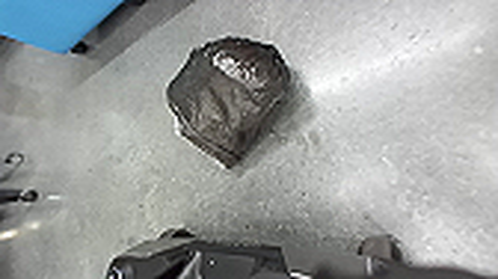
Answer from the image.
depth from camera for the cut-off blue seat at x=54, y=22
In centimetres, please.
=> 109.6 centimetres
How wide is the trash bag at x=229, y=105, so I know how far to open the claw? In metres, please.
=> 0.254 metres
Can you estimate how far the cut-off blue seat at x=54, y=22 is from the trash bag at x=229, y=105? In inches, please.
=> 37.3 inches
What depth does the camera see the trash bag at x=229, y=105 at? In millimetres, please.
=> 668 millimetres
